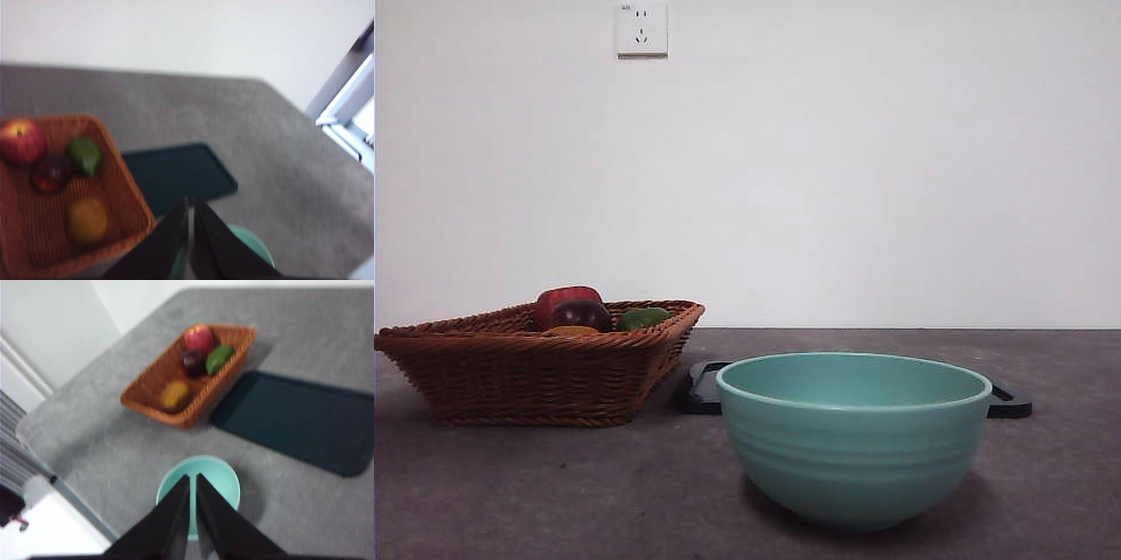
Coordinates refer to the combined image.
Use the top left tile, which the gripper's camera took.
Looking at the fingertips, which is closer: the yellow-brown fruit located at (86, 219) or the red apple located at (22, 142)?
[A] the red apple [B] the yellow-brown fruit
[B]
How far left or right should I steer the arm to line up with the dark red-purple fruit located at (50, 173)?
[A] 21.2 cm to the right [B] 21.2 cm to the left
[B]
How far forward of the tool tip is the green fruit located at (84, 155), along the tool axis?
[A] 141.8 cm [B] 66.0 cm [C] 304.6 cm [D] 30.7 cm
[D]
